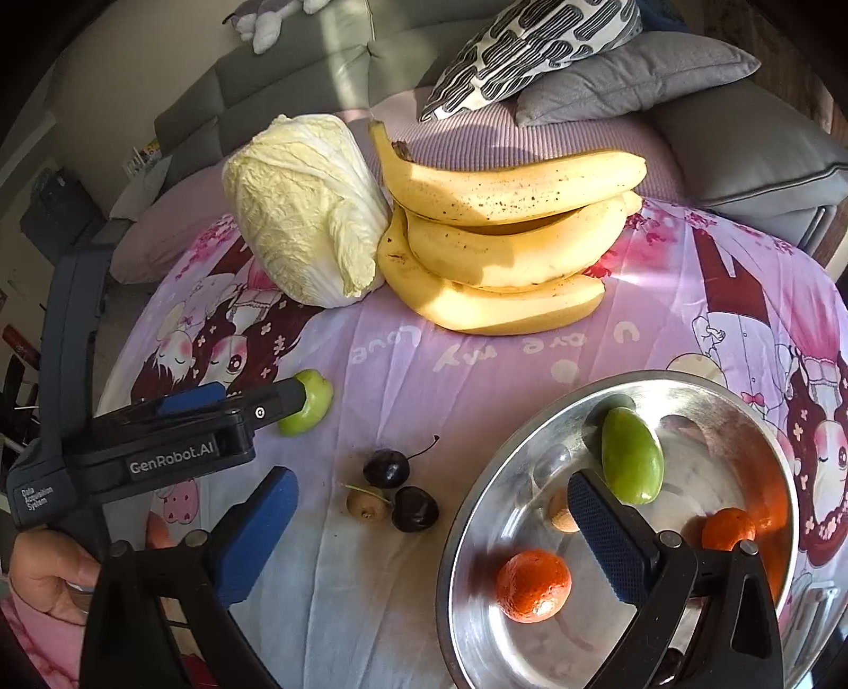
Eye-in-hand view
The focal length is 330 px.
Q: If a caption for this image read 'the dark cherry at <416, 510> is on the left, the green fruit at <631, 453> is on the right', would the caption contain an error?
A: no
Q: If motion from the green fruit at <631, 453>'s position to the dark cherry at <416, 510>'s position continued one more equal step, would it end up to the left or right of the dark cherry at <416, 510>?
A: left
